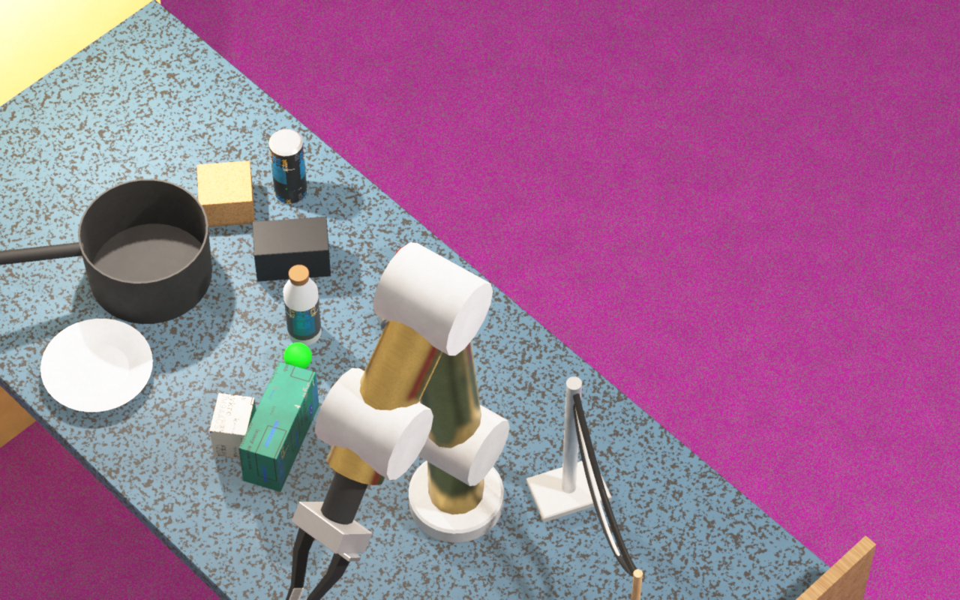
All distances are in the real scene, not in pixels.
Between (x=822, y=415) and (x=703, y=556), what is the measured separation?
4.059 feet

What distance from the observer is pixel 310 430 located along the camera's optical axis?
13.445ft

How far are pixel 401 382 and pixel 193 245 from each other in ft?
2.857

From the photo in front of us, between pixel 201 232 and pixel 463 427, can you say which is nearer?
pixel 463 427

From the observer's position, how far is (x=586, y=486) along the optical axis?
402.5 centimetres

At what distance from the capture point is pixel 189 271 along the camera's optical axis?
414.6 centimetres

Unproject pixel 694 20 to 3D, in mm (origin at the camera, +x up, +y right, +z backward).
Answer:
(590, 454, -5718)

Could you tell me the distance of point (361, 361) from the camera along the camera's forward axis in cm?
417.0

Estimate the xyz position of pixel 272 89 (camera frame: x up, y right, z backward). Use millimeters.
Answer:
(436, -430, -5614)

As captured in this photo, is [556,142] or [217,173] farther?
[556,142]

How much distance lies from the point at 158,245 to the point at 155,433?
34.7cm

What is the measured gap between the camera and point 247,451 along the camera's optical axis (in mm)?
3969

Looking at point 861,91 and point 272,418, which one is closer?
point 272,418

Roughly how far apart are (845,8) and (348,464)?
2521 millimetres

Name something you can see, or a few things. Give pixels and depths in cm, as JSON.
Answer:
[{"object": "box", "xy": [279, 427], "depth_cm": 399.1}]

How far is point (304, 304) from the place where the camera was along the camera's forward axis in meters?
4.096

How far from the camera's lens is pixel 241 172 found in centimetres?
430.0

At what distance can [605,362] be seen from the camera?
522.8cm
